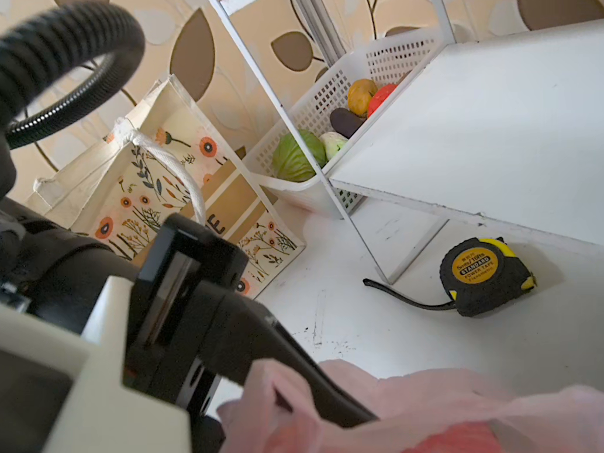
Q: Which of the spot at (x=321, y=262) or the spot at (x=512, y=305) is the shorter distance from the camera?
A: spot at (x=512, y=305)
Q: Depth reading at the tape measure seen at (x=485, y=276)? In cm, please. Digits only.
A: 38.6
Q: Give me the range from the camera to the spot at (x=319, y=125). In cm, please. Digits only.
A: 82.0
